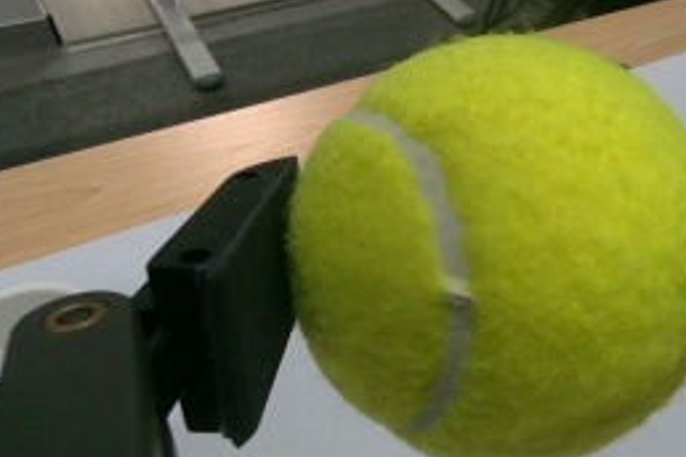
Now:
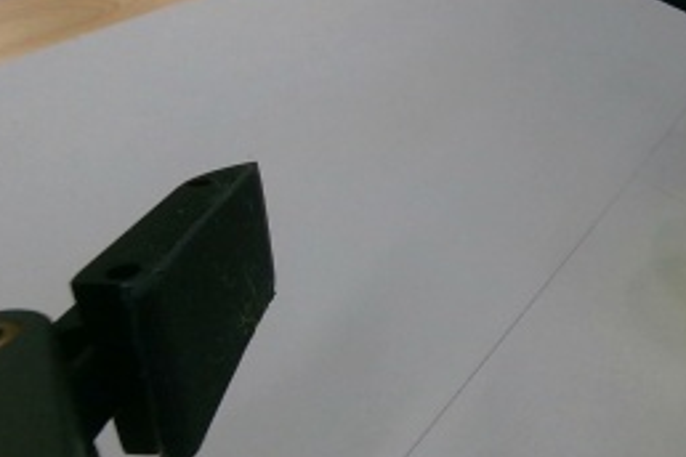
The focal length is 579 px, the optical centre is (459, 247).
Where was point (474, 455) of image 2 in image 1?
out of view
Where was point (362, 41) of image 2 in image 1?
out of view
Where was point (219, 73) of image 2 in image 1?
hidden
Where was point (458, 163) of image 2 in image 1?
out of view
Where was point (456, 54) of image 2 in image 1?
out of view
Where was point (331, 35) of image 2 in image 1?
out of view
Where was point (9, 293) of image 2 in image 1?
hidden
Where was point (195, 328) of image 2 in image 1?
on the gripper
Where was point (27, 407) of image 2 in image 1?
on the gripper
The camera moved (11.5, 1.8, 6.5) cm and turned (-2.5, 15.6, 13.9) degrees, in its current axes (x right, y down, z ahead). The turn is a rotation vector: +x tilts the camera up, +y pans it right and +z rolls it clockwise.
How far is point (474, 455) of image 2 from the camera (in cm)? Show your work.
Same point in image 1: out of view, so can't triangulate
Depth: about 21.6 cm
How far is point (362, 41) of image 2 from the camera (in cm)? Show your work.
Same point in image 1: out of view, so can't triangulate
Depth: about 38.6 cm
